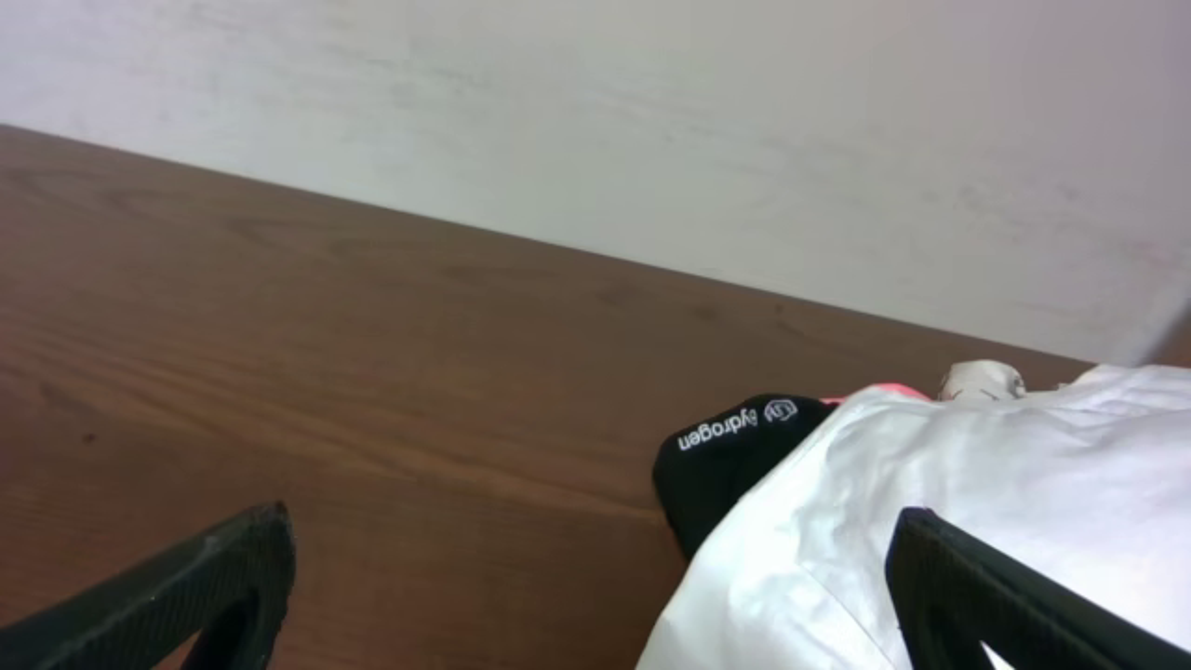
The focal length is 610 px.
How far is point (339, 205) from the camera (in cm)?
60.0
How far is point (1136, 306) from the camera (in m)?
0.60
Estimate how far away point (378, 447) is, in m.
0.33
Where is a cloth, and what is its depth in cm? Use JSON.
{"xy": [1052, 471], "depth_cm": 24.5}
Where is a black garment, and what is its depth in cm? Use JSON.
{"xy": [717, 456], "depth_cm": 32.8}
